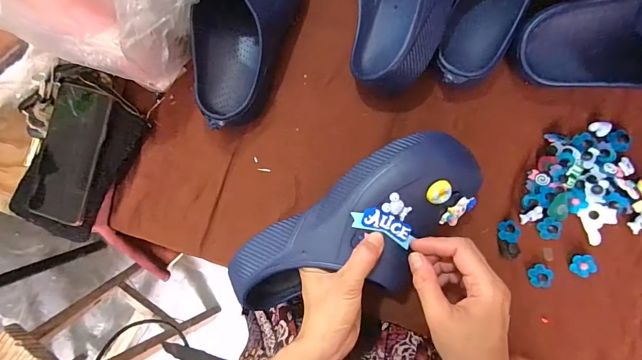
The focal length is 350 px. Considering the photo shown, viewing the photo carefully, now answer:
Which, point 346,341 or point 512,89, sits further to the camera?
point 512,89

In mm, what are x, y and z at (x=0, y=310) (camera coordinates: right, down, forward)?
(-1115, 454, 1225)

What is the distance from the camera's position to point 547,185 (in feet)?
1.329

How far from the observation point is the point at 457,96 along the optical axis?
0.435 meters

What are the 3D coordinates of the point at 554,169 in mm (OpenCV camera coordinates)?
(269, -12, 406)

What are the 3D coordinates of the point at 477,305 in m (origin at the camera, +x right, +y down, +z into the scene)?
(0.122, 0.098, 0.276)

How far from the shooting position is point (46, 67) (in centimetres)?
44.5

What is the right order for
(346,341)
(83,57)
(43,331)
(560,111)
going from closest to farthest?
(346,341) < (83,57) < (560,111) < (43,331)

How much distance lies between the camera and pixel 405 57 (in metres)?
0.367

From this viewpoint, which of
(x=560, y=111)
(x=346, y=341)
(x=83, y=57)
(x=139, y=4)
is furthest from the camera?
(x=560, y=111)

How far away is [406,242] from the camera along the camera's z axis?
1.068 ft

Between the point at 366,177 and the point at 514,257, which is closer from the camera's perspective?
the point at 366,177

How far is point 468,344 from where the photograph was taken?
0.274m

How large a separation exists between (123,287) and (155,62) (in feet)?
2.680

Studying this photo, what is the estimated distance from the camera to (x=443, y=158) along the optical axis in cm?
33.2

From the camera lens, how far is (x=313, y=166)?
1.478 feet

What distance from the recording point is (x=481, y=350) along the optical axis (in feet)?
0.889

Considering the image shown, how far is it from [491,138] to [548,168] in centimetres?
7.1

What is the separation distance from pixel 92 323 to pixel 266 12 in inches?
47.70

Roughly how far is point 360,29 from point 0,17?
1.125ft

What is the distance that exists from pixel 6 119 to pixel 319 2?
0.462 meters

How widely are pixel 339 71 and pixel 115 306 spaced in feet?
3.815

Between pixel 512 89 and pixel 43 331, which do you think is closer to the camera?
pixel 512 89
